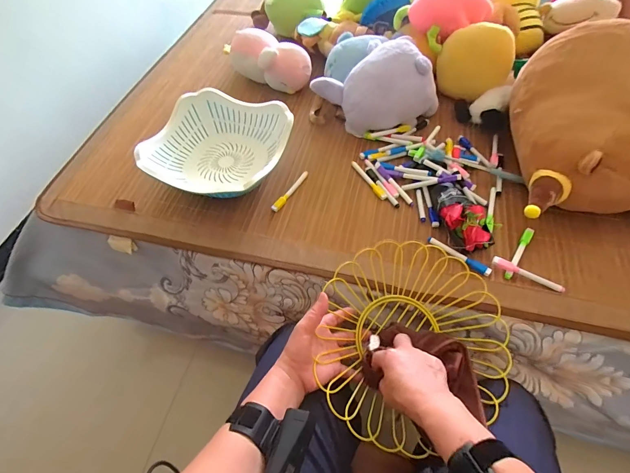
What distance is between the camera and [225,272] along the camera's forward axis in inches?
24.12

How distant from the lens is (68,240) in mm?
674

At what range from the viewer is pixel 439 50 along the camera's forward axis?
29.21 inches

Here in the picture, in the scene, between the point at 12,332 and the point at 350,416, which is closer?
the point at 350,416

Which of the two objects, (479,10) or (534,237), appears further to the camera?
(479,10)

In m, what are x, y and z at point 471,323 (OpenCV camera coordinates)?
(0.250, 0.138, 0.517)

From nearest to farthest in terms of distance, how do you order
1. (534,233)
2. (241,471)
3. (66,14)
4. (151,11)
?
(241,471) < (534,233) < (66,14) < (151,11)

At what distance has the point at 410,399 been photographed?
1.233ft

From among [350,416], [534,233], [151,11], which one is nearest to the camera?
[350,416]

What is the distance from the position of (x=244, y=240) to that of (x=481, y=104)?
1.941 ft

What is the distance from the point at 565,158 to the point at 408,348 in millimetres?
398

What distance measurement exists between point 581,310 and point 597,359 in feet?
0.269

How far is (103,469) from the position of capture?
3.792 feet

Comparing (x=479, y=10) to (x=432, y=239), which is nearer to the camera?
(x=432, y=239)

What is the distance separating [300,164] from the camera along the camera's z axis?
697 millimetres

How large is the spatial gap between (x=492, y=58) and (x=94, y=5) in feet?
4.917

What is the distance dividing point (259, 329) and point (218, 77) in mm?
675

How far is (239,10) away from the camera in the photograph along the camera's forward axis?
1.127 metres

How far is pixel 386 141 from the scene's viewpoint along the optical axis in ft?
2.355

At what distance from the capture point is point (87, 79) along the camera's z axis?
4.734 feet

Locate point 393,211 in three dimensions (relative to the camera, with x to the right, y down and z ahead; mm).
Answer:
(150, -47, 621)

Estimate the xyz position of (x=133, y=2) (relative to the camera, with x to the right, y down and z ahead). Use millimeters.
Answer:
(-820, -1055, 1462)

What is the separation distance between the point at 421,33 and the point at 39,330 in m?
1.453
